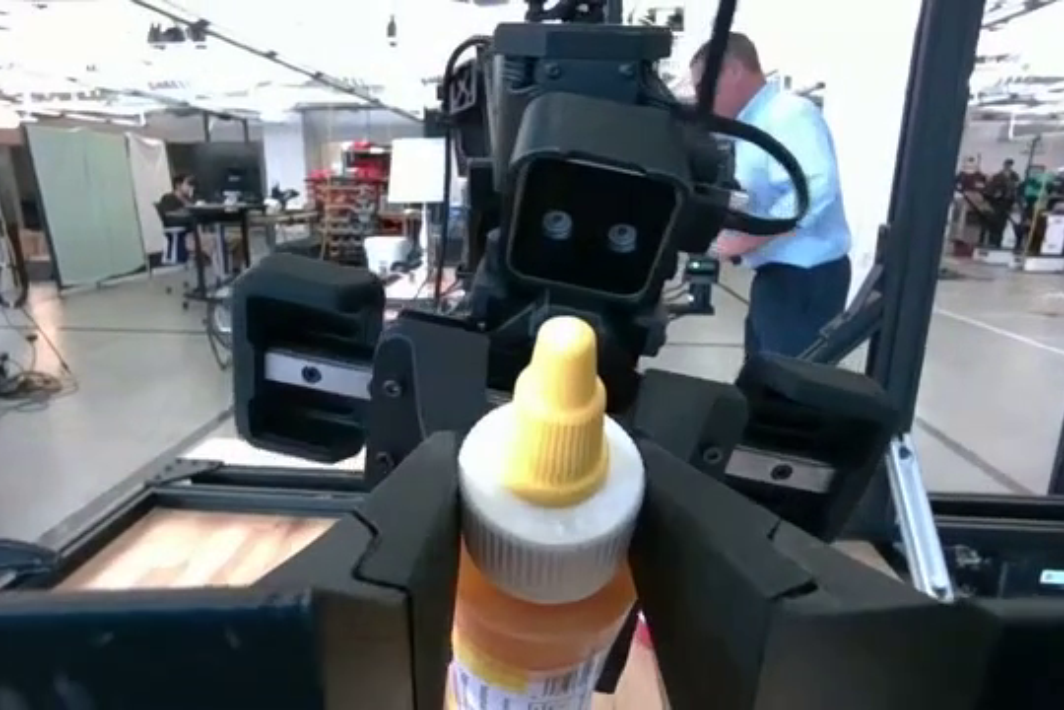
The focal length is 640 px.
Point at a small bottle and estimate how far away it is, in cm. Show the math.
Position in the image: (550, 456)
Edges: (463, 511), (634, 519)
Apparent span = sqrt((634 - 463)**2 + (519 - 511)**2) = 171 px
Real span ~ 2.3 cm
Distance = focal length * real span / apparent span = 640 * 2.3 / 171 = 8.6 cm
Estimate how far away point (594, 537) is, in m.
0.082
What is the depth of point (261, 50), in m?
4.985
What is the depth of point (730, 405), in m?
0.168
